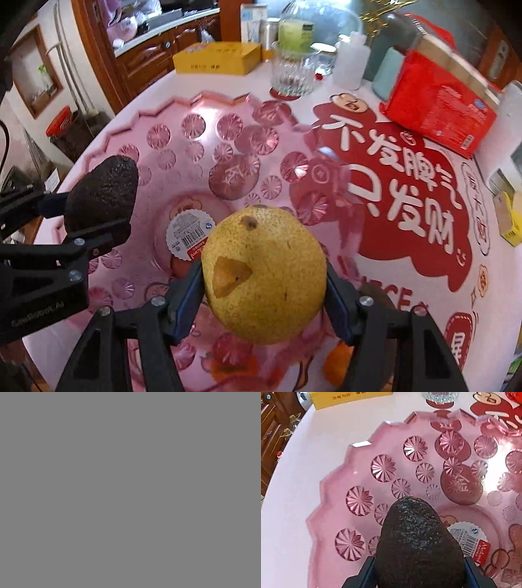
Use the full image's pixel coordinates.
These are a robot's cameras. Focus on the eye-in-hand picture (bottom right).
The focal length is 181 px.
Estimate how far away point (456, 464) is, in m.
0.206
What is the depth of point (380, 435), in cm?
17.3
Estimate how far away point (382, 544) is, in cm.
10.2
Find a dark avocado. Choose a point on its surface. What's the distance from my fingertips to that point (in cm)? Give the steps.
Where the fingertips would meet: at (416, 562), depth ~ 13.1 cm
Dark avocado: at (418, 560), depth ~ 9.0 cm
Forward = object depth - fingertip depth = 9.0 - 13.1 = -4.1 cm
Right of the fingertips ~ 0.1 cm
Down from the fingertips ~ -1.2 cm
Straight-line distance = sqrt(forward**2 + right**2 + down**2) = sqrt((-4.1)**2 + 0.1**2 + (-1.2)**2) = 4.3 cm
